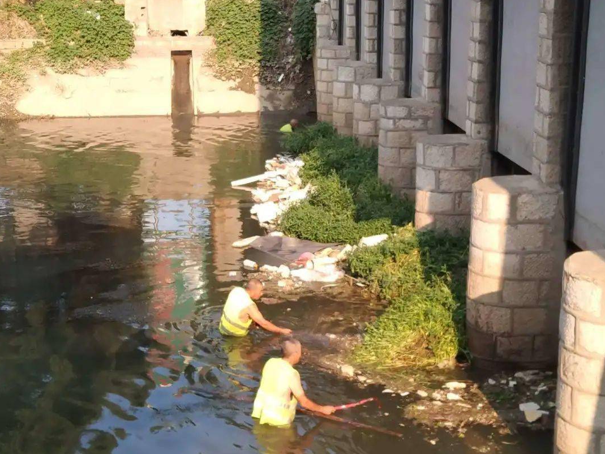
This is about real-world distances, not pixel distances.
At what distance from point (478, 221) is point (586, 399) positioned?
2.94m

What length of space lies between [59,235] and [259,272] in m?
4.11

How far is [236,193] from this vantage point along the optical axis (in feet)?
60.9

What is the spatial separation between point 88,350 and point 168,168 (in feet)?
35.2

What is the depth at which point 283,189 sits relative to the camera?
18672mm

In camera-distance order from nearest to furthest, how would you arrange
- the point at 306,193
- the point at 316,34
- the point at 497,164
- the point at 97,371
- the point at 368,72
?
the point at 97,371 < the point at 497,164 < the point at 306,193 < the point at 368,72 < the point at 316,34

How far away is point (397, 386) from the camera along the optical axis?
9461 millimetres

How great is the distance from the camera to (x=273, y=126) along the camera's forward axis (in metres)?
27.2

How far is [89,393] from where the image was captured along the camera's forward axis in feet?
31.2

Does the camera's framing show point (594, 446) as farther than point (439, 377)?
No

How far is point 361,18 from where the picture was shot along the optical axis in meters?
23.0

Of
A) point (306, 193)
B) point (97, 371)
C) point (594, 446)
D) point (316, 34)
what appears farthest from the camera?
point (316, 34)

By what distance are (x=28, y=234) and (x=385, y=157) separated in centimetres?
615

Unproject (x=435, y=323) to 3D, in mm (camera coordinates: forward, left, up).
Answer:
(10219, -1465, -1063)

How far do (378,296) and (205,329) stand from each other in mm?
2414

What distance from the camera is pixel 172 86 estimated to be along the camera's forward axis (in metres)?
29.2

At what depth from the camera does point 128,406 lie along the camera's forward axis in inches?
363

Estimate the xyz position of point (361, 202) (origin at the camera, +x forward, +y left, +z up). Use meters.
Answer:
(15.44, -0.99, 0.40)

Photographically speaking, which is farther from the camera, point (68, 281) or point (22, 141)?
point (22, 141)

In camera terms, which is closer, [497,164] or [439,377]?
[439,377]

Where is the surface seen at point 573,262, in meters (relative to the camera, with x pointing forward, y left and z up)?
(7.20, -2.10, -0.28)

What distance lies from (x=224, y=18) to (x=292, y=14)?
2186 mm

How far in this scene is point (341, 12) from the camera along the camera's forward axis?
2578cm
